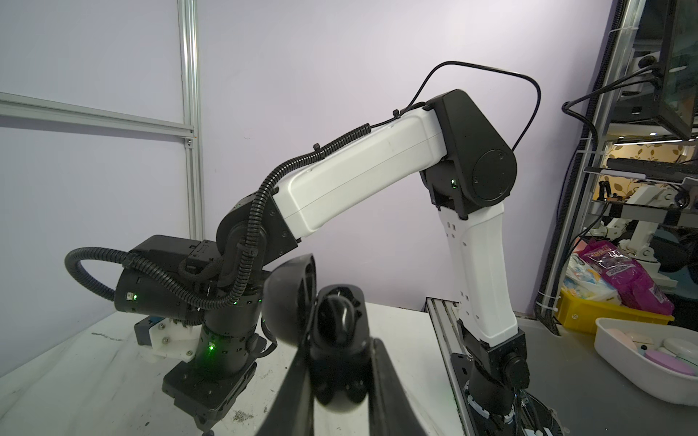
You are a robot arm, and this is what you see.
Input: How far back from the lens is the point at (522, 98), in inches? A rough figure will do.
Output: 23 inches
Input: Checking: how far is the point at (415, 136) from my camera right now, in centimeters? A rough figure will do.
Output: 25 centimeters
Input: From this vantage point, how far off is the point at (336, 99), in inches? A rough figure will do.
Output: 25 inches
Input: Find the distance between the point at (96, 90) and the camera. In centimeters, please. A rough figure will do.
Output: 48 centimeters
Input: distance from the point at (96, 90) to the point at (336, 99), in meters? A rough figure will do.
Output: 0.50 meters
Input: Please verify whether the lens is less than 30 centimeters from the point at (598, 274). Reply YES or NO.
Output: NO
